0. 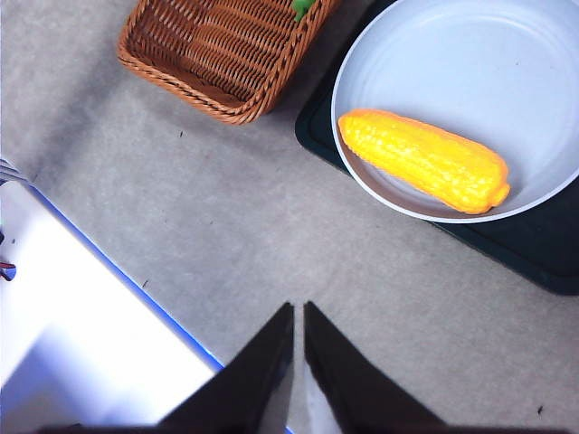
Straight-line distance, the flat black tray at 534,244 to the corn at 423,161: 0.10 m.
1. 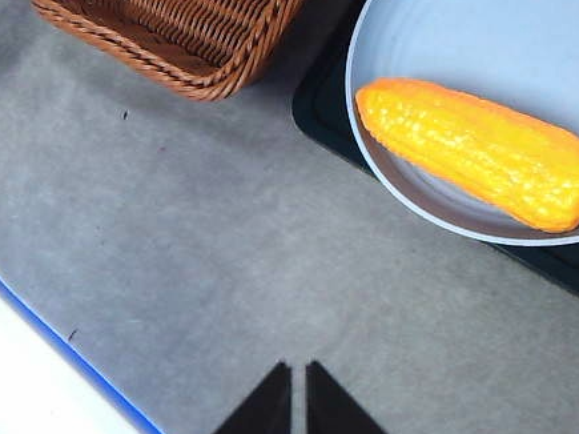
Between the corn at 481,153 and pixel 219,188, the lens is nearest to the corn at 481,153.
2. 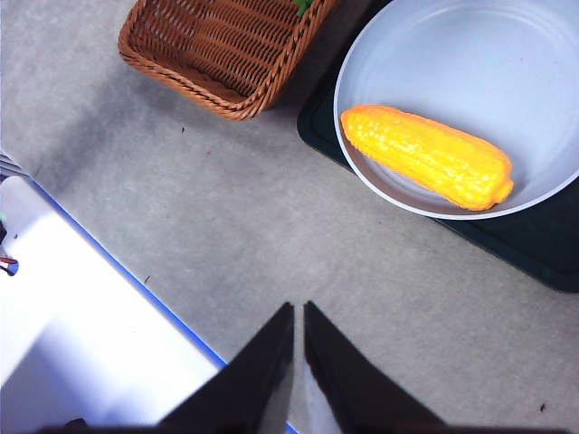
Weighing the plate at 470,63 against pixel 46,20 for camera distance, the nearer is the plate at 470,63.
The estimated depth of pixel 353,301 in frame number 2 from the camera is 0.33 m.
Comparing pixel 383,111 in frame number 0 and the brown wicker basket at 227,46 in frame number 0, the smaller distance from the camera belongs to pixel 383,111 in frame number 0.
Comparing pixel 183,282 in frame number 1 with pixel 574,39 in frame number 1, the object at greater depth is pixel 183,282 in frame number 1.
